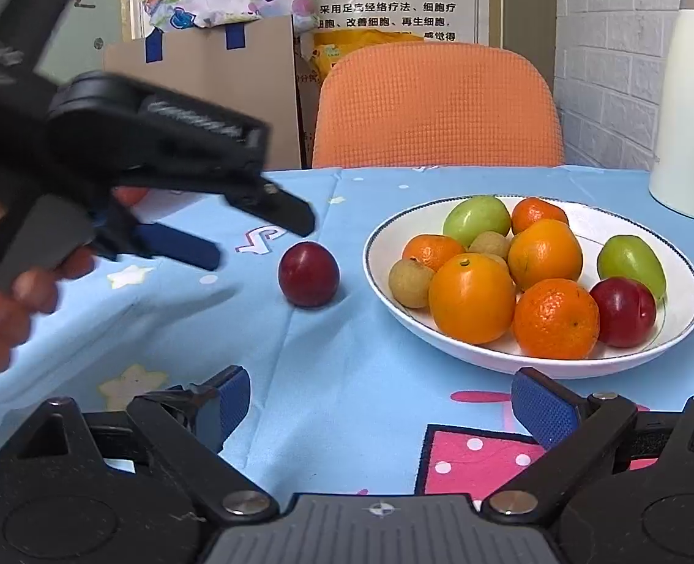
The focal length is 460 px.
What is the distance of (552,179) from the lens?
453mm

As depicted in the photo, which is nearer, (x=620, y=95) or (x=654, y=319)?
(x=654, y=319)

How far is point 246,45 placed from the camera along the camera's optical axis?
80.6cm

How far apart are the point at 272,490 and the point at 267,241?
8.95 inches

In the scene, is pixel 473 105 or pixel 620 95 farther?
pixel 620 95

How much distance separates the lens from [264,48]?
807 millimetres

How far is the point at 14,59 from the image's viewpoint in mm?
130

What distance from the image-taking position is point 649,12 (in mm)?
489

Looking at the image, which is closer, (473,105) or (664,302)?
(664,302)

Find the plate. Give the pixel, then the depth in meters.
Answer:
[382, 253], 0.269 meters

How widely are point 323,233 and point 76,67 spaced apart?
1.193 m

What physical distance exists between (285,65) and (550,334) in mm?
803

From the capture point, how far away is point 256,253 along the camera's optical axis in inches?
13.42

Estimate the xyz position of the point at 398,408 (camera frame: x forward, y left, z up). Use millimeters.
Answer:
(197, -22, -56)

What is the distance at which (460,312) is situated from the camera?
0.203 meters

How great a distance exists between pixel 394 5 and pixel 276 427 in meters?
1.006

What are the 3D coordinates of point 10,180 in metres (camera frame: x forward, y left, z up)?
(0.140, 0.132, 0.037)

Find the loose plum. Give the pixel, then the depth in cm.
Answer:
(309, 274), 25.9 cm

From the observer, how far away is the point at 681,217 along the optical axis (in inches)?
13.97
